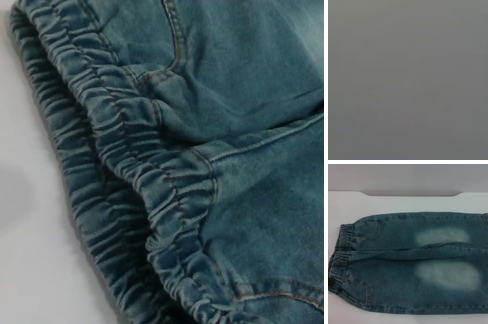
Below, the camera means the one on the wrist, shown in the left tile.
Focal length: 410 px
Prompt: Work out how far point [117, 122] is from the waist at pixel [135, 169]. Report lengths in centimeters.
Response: 2.8

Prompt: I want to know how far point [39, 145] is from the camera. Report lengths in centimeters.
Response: 21.1

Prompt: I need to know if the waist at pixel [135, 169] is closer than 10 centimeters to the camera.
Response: no

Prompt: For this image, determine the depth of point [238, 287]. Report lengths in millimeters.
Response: 229

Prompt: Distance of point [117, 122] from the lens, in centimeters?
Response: 21.4

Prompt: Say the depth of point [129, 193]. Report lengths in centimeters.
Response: 21.6

